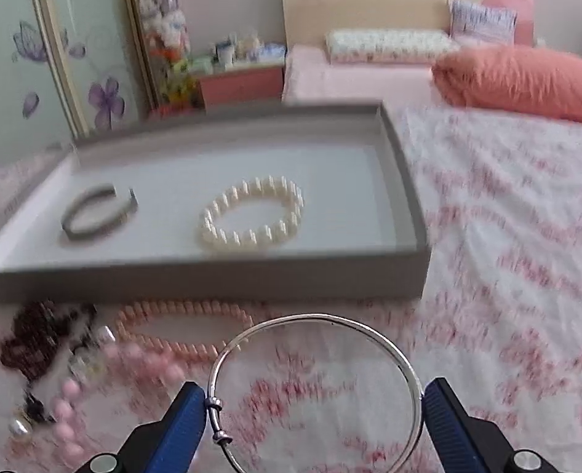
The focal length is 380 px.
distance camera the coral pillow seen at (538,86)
About 90.4 centimeters from the camera.
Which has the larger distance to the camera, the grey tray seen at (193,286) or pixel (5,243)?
It would be pixel (5,243).
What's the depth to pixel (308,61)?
Somewhere near 172.2 centimeters.
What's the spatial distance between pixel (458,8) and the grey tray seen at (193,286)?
219.4 centimeters
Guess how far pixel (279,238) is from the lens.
The camera is 22.4 centimeters from pixel (279,238).
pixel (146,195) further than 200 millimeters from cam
yes
